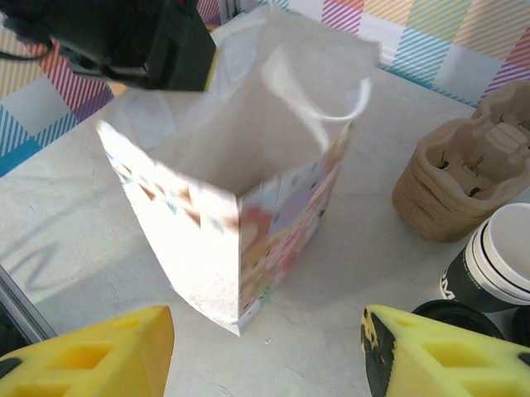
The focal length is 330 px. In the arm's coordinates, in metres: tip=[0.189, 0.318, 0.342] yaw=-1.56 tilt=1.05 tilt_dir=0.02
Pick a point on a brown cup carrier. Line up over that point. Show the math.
Brown cup carrier: at (469, 165)
Where the gripper would land: (273, 393)
Error right in the picture ~ 0.246 m
Error up in the picture ~ 0.230 m
Picture right, in the arm's axes = (cos(yaw), sin(yaw)) = (cos(-1.56), sin(-1.56)) = (0.011, -1.000)
Picture up, in the arm's axes = (-sin(yaw), cos(yaw)) = (1.000, 0.011)
Move = error right * picture right + error up * picture up = 0.246 * (0.011, -1.000) + 0.230 * (1.000, 0.011) = (0.233, -0.243) m
New position = tip + move = (0.189, 0.318) + (0.233, -0.243) = (0.422, 0.075) m
Length of the move = sqrt(0.233**2 + (-0.243)**2) = 0.337 m
Lined up to begin with (within 0.02 m)? 0.337 >= 0.02, so no
